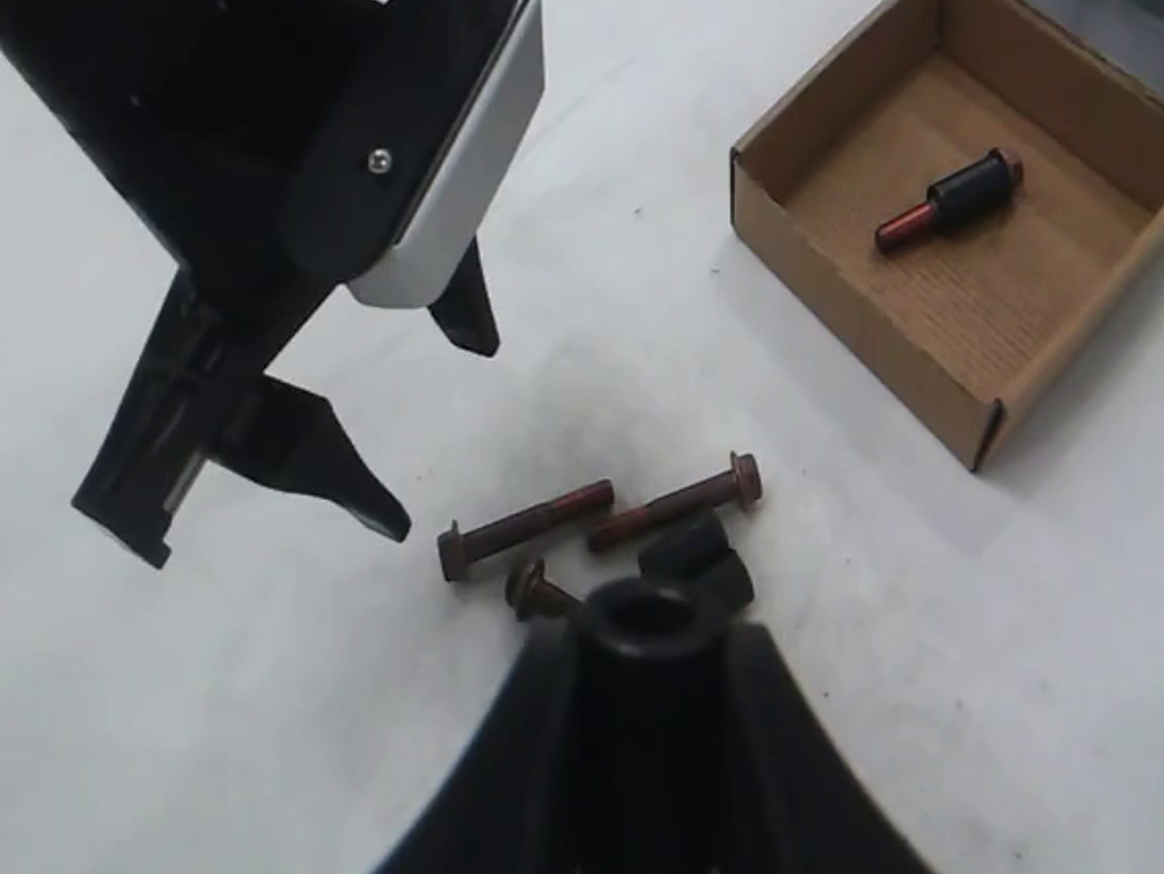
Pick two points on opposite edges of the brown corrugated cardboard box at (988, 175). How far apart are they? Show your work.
Actual span ≈ 13.9 cm
Endpoints: (832, 333), (1105, 59)
Span in pixels = sqrt((1105 - 832)^2 + (333 - 59)^2) = 387 px
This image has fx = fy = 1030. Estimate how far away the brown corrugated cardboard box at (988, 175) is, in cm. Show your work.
Distance from the camera = focal length * actual span / span in pixels = 1030 * 13.9 / 387 = 37.0 cm
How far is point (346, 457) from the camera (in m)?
0.278
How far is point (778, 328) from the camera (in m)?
0.400
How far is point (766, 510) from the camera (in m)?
0.368
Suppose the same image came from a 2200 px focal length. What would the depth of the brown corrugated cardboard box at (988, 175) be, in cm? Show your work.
Distance from the camera = focal length * actual span / span in pixels = 2200 * 13.9 / 387 = 79.0 cm
